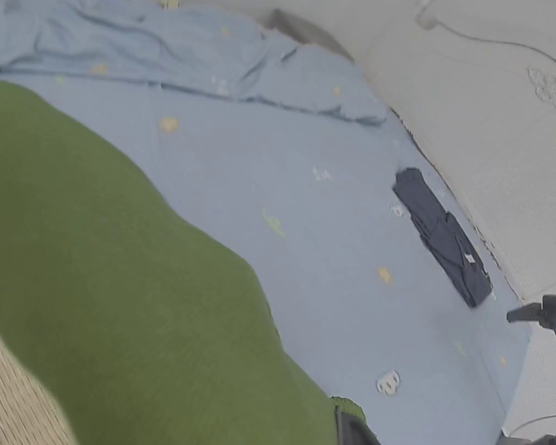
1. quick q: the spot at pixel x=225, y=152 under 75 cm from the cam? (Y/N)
Y
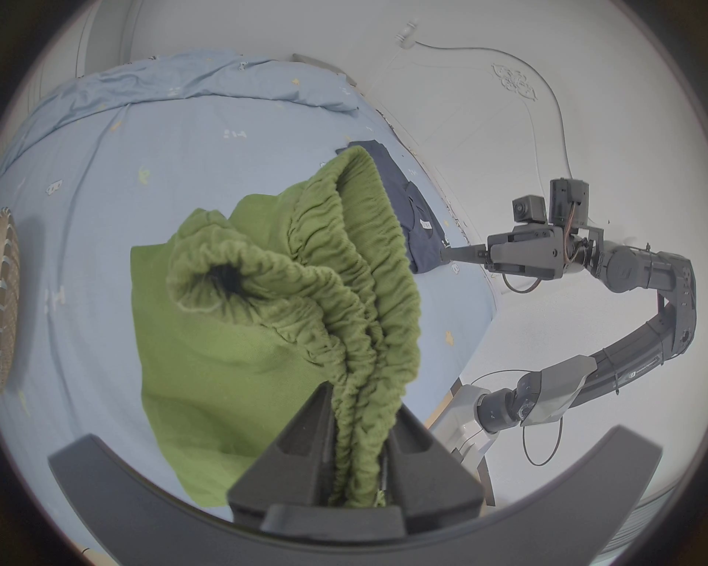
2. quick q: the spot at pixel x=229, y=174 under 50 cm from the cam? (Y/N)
Y
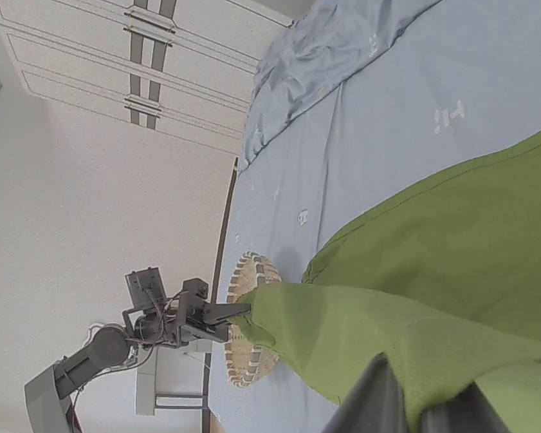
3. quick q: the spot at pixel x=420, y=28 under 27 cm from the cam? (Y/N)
N
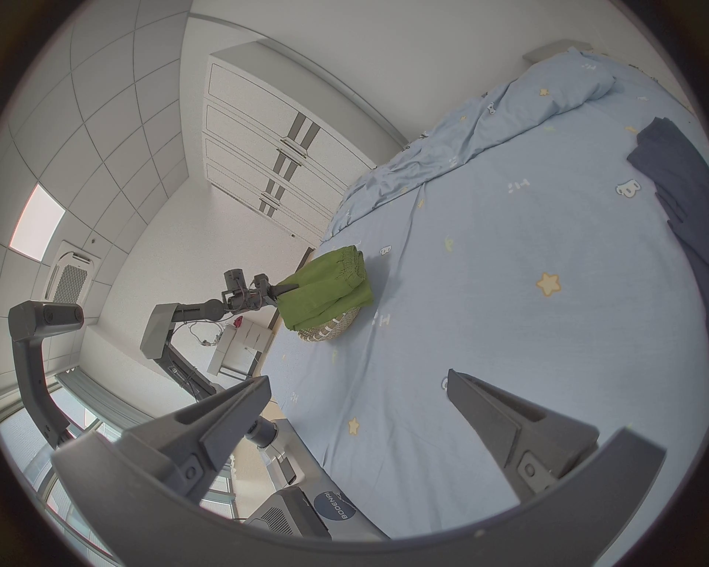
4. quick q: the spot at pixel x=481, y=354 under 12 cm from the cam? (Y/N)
N
